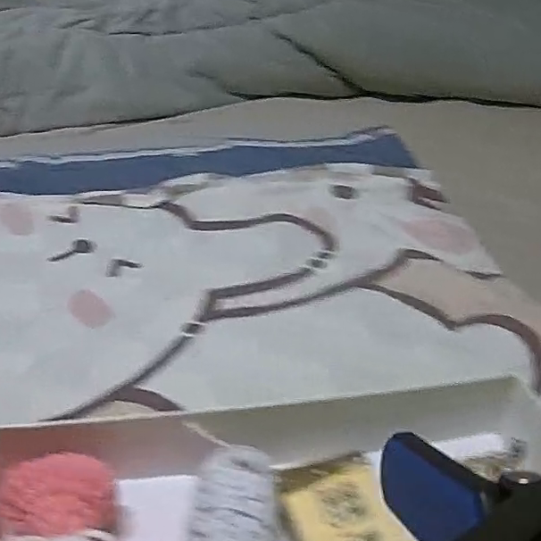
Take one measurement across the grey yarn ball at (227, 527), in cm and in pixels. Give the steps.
Actual size ≈ 4.6 cm
Edges: (187, 526), (281, 529)
Size in the image = √((281 - 187)² + (529 - 526)²) = 94 px
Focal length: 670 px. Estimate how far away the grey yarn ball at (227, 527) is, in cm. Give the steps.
Depth = focal length × actual size / size in the image = 670 × 4.6 / 94 = 32.8 cm
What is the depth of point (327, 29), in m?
0.788
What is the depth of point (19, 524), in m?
0.313
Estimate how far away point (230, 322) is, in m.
0.483
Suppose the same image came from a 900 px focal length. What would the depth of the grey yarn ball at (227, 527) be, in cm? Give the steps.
Depth = focal length × actual size / size in the image = 900 × 4.6 / 94 = 44.0 cm
